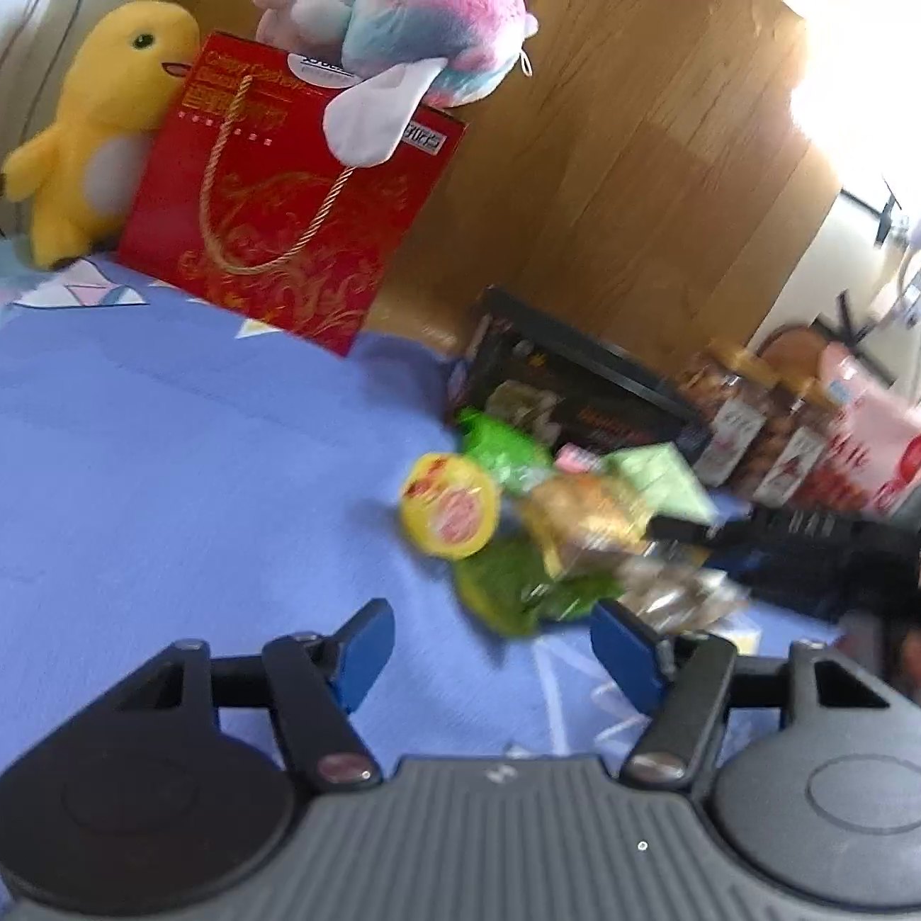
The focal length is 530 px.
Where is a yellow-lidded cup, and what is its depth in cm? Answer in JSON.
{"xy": [449, 514], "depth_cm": 23.9}
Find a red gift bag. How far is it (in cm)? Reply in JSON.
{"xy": [290, 213], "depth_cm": 29.7}
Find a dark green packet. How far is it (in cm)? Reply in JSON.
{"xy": [530, 589], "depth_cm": 24.2}
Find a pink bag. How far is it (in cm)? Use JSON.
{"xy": [878, 447], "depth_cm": 55.3}
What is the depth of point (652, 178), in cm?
43.8
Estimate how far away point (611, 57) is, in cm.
35.6
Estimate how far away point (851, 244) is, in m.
0.512
